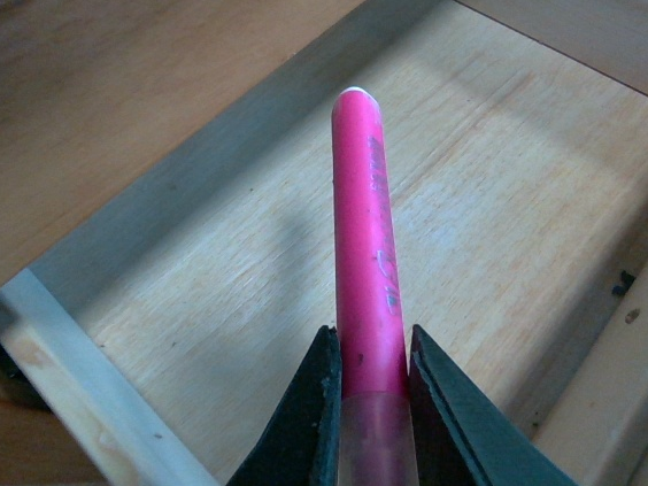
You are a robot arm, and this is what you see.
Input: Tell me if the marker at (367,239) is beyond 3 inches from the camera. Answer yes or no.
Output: Yes.
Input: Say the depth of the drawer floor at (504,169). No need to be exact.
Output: Looking through the camera, the drawer floor at (504,169) is about 11 inches away.
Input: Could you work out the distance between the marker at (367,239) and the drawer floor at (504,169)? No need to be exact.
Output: The straight-line distance between the marker at (367,239) and the drawer floor at (504,169) is 8 inches.
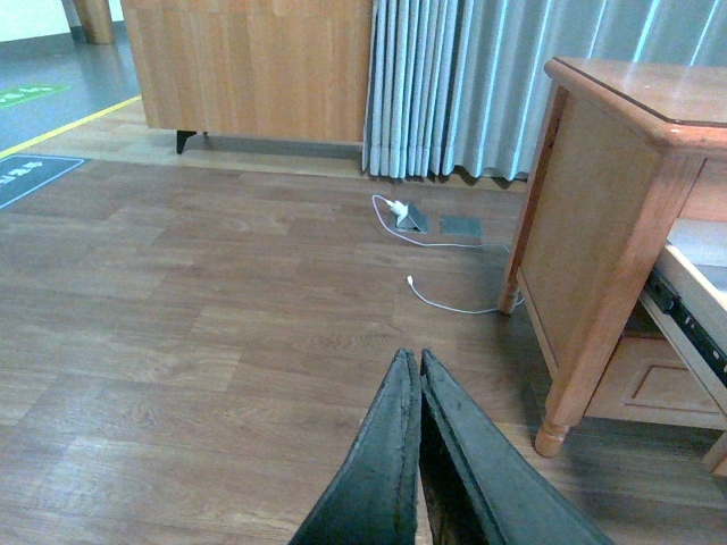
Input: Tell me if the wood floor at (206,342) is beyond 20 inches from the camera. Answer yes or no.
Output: Yes.
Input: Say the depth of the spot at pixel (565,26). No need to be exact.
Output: Looking through the camera, the spot at pixel (565,26) is about 53 inches away.
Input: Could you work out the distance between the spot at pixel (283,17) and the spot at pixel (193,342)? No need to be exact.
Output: The straight-line distance between the spot at pixel (283,17) and the spot at pixel (193,342) is 44 inches.
